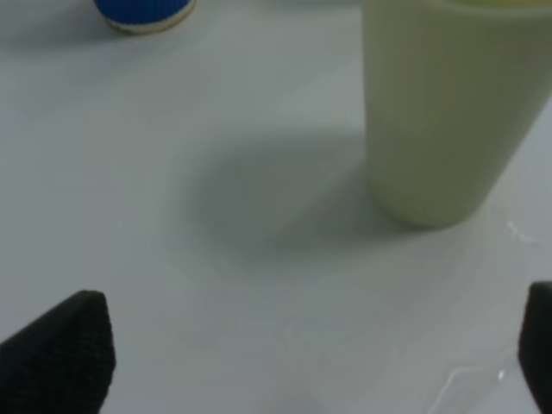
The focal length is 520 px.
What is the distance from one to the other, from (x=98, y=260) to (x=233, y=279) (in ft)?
0.13

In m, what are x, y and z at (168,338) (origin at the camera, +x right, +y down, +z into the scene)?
(-0.026, 0.033, 0.130)

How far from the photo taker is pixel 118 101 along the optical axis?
18.0cm

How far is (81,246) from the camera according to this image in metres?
0.15

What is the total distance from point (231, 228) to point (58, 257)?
0.161 feet

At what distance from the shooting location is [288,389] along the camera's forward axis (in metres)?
0.12

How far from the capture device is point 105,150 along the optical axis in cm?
16.7

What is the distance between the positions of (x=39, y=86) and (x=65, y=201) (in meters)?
0.06

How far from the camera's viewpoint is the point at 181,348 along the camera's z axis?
5.05 inches

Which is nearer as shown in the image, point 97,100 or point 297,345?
point 297,345

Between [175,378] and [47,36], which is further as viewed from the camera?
[47,36]

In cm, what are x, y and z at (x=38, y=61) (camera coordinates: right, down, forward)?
(-8.9, -5.4, 20.0)

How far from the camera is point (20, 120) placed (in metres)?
0.18

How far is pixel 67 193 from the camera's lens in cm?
16.0

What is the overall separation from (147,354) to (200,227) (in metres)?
0.04

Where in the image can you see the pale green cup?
(440, 113)

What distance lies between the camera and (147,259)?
0.14 metres
